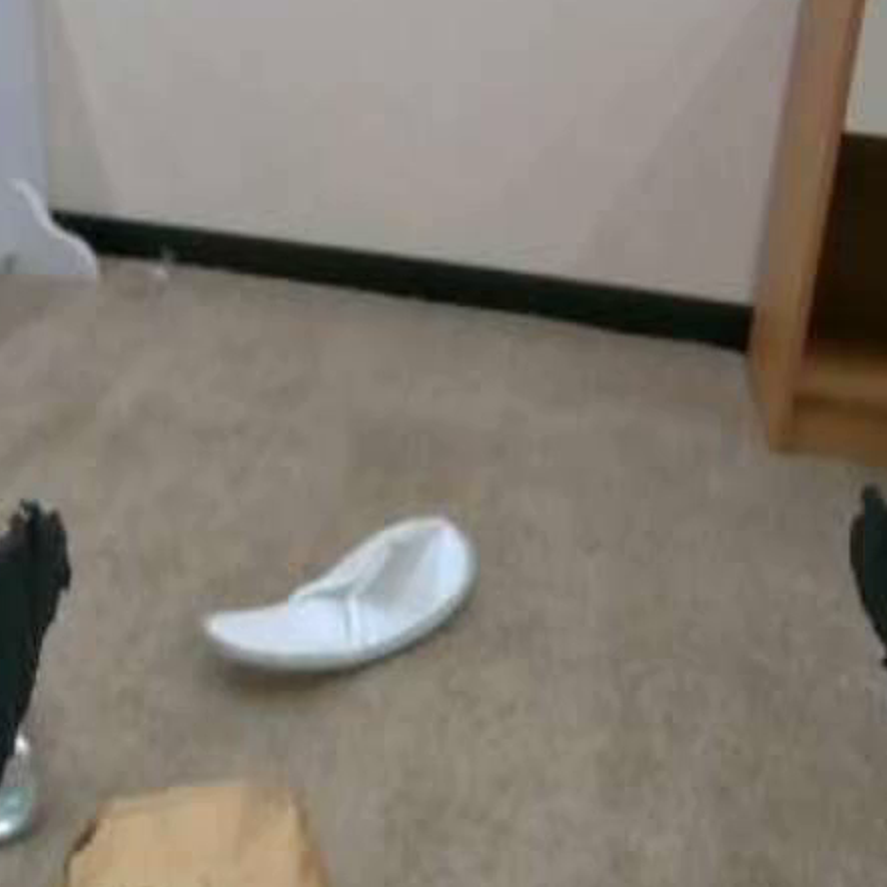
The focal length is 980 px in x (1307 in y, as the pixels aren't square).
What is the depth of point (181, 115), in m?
1.513
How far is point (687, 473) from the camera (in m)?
1.088
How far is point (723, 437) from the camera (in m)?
1.172
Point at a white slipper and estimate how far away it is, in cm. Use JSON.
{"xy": [407, 579], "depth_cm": 81.8}
